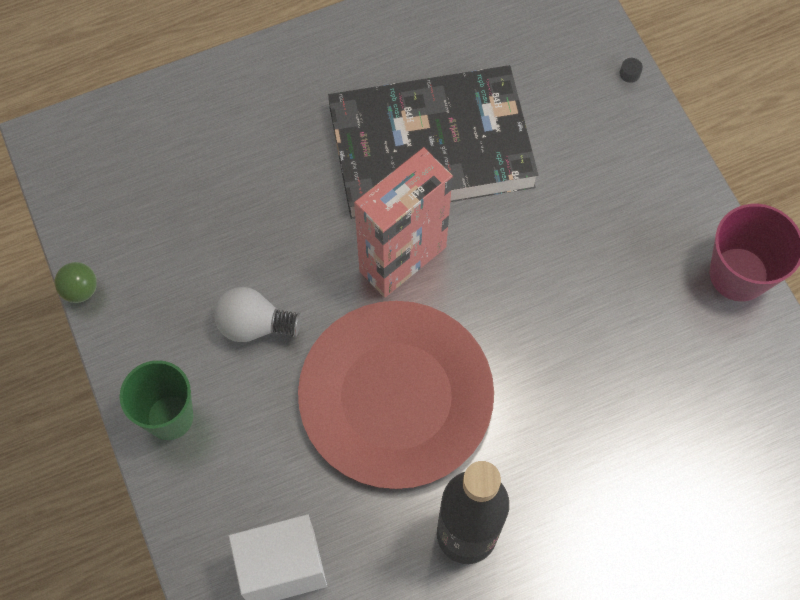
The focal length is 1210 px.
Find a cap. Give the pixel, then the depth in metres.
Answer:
[631, 70], 1.368 metres

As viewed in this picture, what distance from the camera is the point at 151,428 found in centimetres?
114.6

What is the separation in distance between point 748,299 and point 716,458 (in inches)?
6.92

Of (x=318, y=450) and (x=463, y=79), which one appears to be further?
(x=463, y=79)

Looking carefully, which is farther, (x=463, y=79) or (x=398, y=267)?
(x=463, y=79)

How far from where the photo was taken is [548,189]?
4.361 feet

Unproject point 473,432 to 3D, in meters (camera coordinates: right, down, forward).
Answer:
(0.074, 0.133, 1.212)

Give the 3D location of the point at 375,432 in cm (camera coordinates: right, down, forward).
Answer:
(-2.5, 13.4, 122.3)

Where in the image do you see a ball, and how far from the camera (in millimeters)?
(75, 282), 1243 millimeters

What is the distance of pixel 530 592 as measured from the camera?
1.17 meters

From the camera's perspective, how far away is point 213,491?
1204 mm

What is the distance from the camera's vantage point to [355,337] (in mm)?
1253

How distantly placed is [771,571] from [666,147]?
18.57 inches

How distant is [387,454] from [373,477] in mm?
30

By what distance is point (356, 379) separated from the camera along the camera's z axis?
4.080 feet

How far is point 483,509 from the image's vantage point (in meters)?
1.01

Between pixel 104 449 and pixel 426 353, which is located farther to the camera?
pixel 104 449

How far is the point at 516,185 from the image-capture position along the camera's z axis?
131.8 cm

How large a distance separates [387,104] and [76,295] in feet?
1.29
